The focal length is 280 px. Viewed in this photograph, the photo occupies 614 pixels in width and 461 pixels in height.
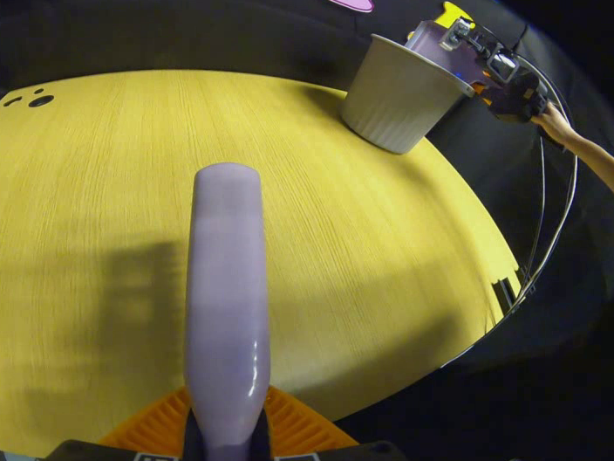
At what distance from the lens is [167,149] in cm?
30.7

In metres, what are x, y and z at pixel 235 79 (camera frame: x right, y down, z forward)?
(-0.124, -0.377, 0.509)

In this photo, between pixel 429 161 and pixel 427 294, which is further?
pixel 429 161

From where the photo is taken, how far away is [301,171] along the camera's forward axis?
37.1 cm

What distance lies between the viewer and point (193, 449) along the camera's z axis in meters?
0.06

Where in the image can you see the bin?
[397, 97]

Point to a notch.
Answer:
[503, 290]

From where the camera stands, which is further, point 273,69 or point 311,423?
point 273,69

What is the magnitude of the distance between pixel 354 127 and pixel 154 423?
0.56m

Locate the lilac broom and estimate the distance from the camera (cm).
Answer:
[226, 290], 11.0 cm

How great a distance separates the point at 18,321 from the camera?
0.404 feet

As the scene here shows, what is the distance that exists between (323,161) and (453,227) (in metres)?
0.27

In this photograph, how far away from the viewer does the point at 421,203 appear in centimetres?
45.5

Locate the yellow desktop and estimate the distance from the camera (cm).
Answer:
(32, 271), 15.5 cm

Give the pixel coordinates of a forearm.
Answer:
[599,167]

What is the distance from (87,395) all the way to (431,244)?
1.517 ft

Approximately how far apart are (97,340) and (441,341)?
0.38m

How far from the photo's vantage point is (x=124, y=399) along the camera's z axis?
0.14m

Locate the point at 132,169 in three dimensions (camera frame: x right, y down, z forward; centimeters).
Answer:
(-19.6, -8.7, 26.7)

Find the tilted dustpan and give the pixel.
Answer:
(438, 43)

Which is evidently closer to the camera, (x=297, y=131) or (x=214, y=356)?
(x=214, y=356)

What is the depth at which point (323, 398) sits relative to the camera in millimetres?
204

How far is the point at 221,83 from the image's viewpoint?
0.48m
